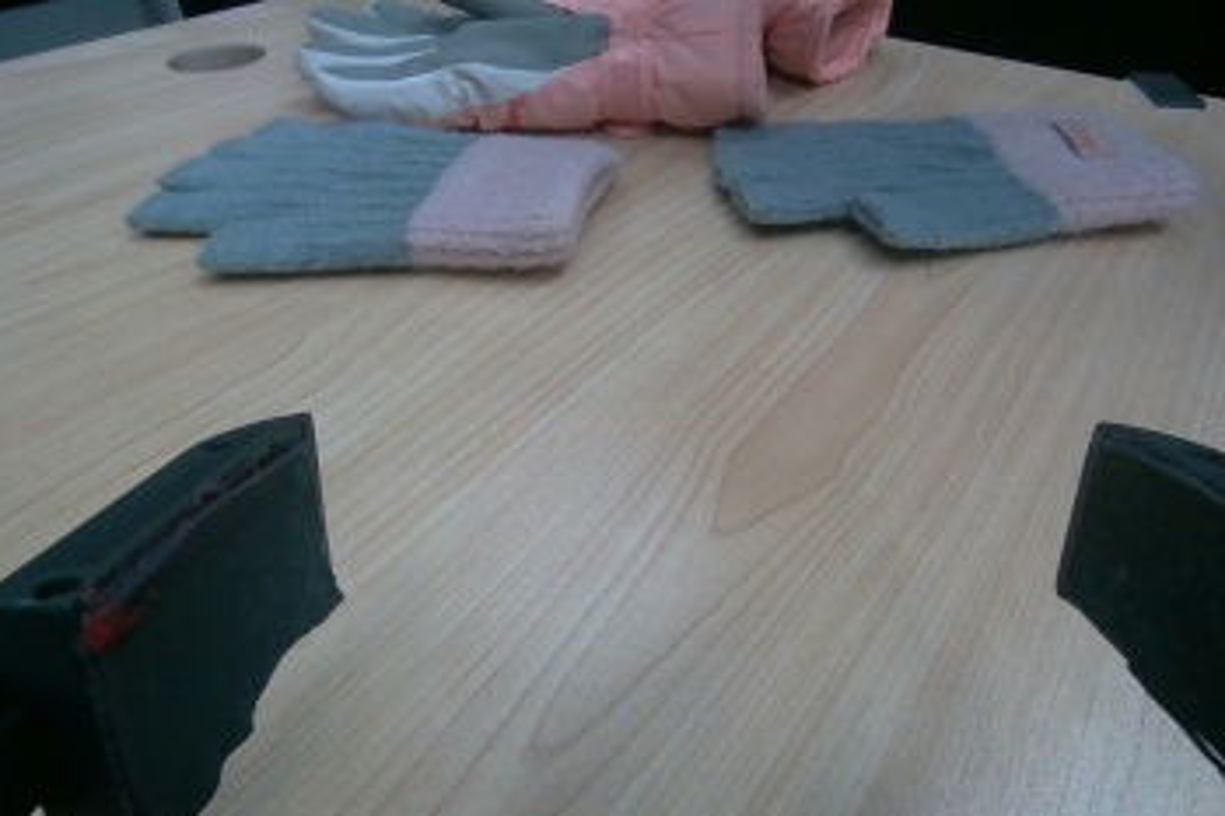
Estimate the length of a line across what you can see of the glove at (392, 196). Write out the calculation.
Real size ≈ 15.8 cm
Edge pixels: (148, 196), (600, 196)
Size in the image = 600 - 148 = 452 px
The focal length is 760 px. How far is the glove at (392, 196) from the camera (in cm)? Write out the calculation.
Depth = focal length * real size / size in the image = 760 * 15.8 / 452 = 26.6 cm
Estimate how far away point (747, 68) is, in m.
0.294
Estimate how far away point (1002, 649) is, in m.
0.140
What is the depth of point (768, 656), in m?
0.140
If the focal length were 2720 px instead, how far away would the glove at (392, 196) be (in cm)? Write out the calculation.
Depth = focal length * real size / size in the image = 2720 * 15.8 / 452 = 95.1 cm
